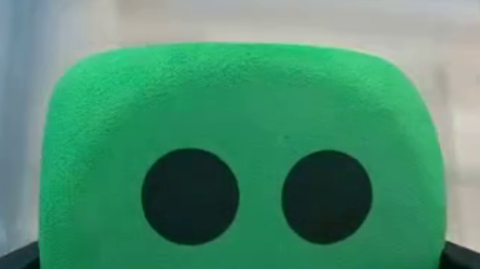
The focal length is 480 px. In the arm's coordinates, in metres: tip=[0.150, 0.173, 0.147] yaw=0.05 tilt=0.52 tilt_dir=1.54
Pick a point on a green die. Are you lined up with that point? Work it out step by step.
Green die: at (237, 231)
Going straight down, the gripper lands at: (241, 251)
Error right in the picture ≈ -0.005 m
Error up in the picture ≈ 0.004 m
Picture right, in the arm's axes = (cos(yaw), sin(yaw)) = (cos(0.05), sin(0.05)) = (0.999, 0.050)
Picture up, in the arm's axes = (-sin(yaw), cos(yaw)) = (-0.050, 0.999)
Move = error right · picture right + error up · picture up = -0.005 · (0.999, 0.050) + 0.004 · (-0.050, 0.999) = (-0.005, 0.004) m
New position = tip + move = (0.150, 0.173) + (-0.005, 0.004) = (0.145, 0.177) m
Length of the move = √((-0.005)² + 0.004²) = 0.006 m
Lined up (within 0.02 m)? 0.006 < 0.02, so yes
